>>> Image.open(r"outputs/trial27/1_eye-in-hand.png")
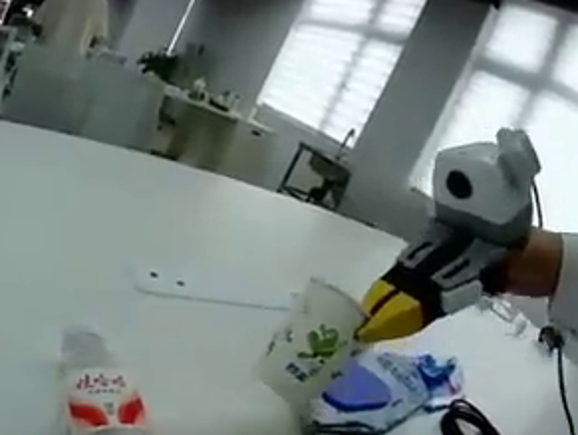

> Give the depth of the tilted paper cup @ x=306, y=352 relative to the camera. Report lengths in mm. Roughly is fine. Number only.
288
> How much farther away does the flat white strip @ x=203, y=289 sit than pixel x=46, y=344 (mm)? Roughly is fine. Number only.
219
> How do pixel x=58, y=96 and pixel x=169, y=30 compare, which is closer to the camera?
pixel x=58, y=96
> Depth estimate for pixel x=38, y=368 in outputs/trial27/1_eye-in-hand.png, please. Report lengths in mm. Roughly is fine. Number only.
263
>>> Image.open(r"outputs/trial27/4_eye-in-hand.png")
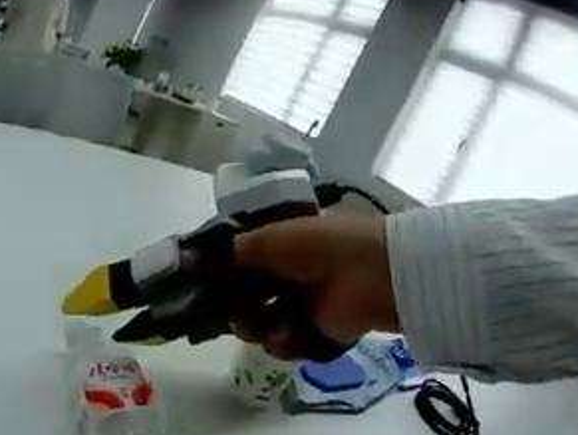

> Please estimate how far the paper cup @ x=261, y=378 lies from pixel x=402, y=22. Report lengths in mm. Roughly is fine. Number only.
3505
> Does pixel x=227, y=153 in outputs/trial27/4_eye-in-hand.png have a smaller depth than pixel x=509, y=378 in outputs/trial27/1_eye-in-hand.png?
no
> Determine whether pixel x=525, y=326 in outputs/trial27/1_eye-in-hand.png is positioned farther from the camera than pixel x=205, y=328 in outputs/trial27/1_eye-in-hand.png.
yes
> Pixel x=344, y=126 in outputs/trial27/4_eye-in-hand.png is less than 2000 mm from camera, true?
no
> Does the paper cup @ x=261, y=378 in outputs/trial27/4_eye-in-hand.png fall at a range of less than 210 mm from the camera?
no
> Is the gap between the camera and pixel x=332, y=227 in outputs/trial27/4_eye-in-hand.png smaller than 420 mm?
yes
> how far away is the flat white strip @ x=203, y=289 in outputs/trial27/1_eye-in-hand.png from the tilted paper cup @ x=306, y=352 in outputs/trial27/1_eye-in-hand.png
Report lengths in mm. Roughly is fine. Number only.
252
